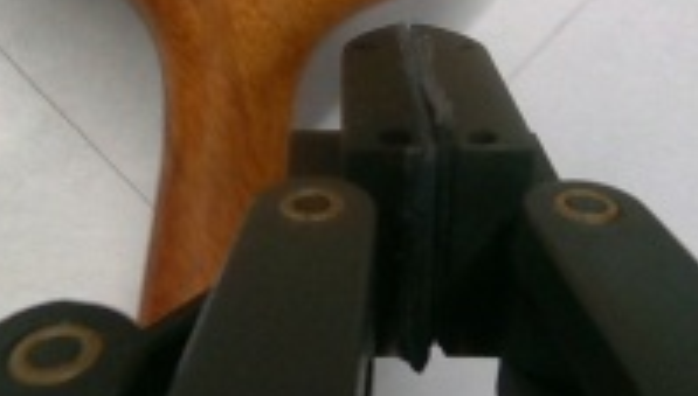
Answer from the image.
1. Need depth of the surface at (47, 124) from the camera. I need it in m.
roughly 0.121 m
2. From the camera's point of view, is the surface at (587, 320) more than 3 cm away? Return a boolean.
true
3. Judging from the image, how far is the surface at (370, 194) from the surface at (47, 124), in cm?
roughly 6.1 cm
